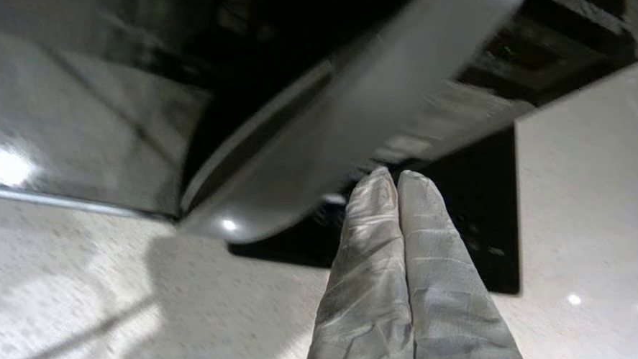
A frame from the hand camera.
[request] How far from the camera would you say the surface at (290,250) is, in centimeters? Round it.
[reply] 36
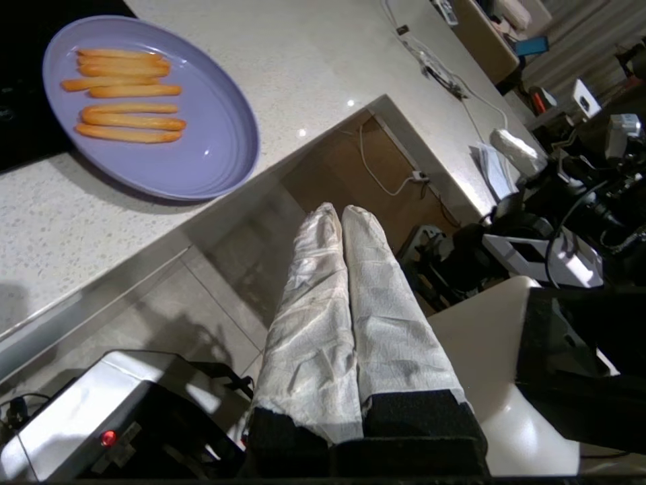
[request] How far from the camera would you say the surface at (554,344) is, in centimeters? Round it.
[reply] 24
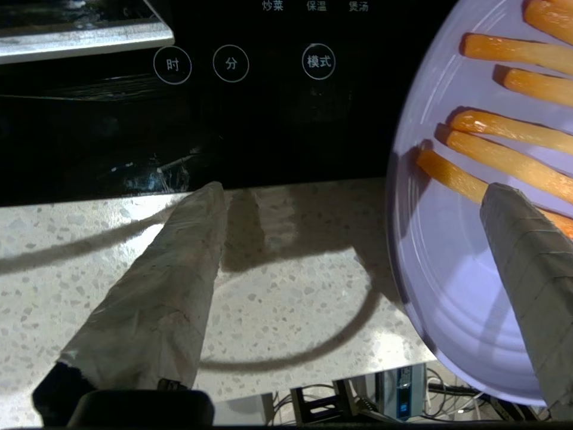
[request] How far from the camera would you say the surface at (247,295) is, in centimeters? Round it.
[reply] 17
